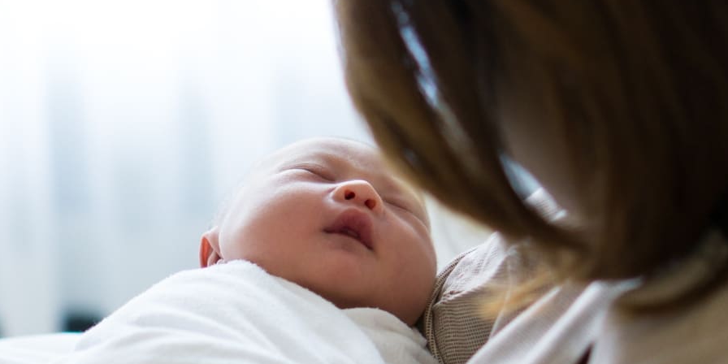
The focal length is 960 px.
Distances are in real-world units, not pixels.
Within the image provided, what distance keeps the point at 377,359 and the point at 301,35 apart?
160cm

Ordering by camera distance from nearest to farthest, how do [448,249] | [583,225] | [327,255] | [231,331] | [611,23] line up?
[611,23] < [583,225] < [231,331] < [327,255] < [448,249]

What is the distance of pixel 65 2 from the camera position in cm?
227

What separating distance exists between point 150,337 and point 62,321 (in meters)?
1.81

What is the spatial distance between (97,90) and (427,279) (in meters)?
1.53

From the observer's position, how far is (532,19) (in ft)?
1.42

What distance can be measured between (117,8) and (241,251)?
4.79ft

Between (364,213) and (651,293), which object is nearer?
(651,293)

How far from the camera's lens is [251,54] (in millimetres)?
2316

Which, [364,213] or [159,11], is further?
[159,11]

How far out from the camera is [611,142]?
1.45 ft

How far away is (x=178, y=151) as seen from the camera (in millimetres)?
2387

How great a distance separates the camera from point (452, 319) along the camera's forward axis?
0.94 metres

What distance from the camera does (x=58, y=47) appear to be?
2.31 m

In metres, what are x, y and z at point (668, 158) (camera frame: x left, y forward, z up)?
(-0.15, 0.45, 0.01)

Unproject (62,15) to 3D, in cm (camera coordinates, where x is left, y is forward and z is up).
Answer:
(71, 229, 39)

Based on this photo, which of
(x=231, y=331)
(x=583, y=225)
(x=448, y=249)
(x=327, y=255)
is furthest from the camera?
(x=448, y=249)

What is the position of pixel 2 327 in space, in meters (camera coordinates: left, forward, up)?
(0.89, 2.42, -0.36)

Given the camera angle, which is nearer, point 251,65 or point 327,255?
point 327,255

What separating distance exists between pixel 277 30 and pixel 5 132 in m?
0.69

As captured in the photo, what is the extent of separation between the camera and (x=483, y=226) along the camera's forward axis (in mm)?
550

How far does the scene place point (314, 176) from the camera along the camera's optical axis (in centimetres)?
109

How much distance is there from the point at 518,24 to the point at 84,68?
6.64 feet
